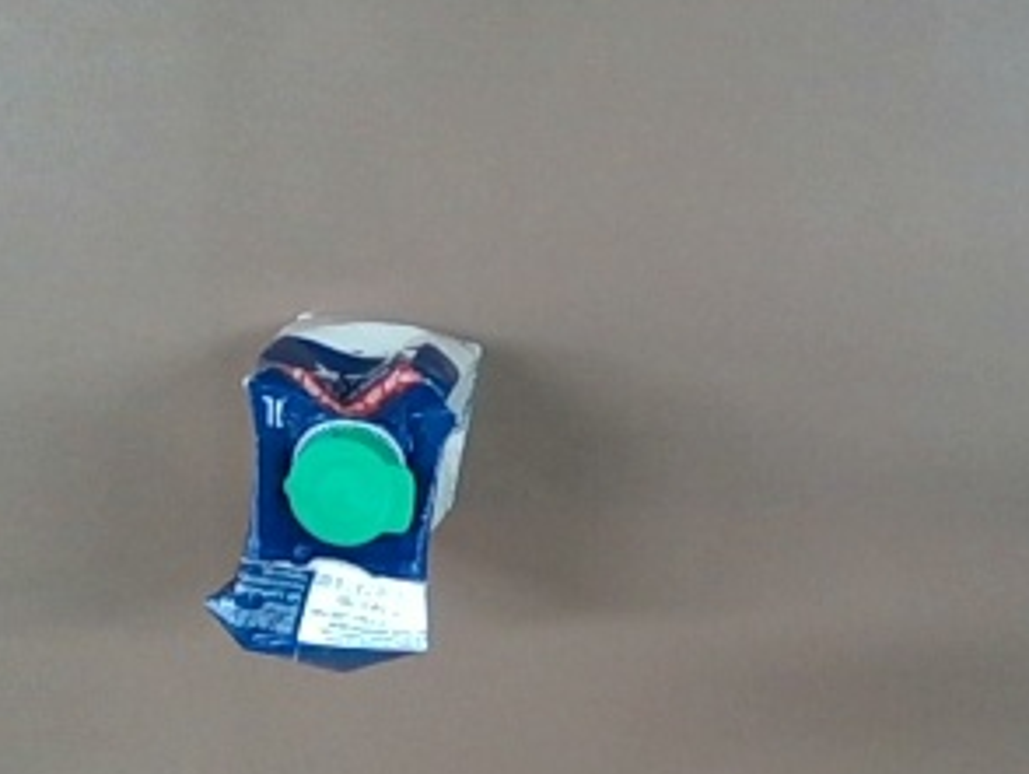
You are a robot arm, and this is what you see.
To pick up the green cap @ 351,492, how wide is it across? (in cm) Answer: 3.5 centimetres.
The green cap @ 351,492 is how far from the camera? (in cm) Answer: 36.6 centimetres.
